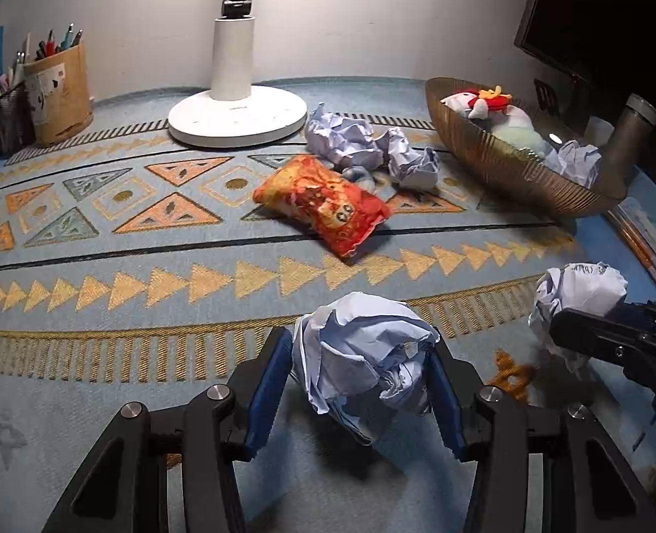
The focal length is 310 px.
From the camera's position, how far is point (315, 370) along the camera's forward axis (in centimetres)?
9.4

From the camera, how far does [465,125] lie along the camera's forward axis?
0.216m

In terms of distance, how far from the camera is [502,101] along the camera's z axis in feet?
0.698

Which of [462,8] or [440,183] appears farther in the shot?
[462,8]

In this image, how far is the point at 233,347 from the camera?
0.476 feet

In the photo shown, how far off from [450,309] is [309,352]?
11.3 centimetres

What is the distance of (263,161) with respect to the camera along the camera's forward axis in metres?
0.255

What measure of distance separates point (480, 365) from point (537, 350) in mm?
50

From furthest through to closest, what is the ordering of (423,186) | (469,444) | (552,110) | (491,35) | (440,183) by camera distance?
(552,110), (491,35), (440,183), (423,186), (469,444)

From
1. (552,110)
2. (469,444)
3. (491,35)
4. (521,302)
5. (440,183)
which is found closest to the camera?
(469,444)

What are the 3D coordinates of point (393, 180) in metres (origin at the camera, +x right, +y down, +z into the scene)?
(0.058, -0.076, 0.262)

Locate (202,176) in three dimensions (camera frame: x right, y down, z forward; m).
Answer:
(-0.104, -0.073, 0.231)

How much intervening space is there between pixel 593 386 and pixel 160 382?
26.7 centimetres

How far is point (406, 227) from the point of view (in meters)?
0.221

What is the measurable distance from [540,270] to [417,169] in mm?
134

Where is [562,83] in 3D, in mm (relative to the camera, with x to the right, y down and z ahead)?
(468, -371, 402)

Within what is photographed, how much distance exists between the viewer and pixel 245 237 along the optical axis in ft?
0.636

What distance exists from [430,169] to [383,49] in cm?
26.1

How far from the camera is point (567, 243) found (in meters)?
0.243

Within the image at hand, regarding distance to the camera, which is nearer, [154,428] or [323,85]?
[154,428]

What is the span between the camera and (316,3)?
0.289 m

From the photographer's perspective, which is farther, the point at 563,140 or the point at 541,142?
the point at 563,140

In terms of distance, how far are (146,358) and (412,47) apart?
1.578ft
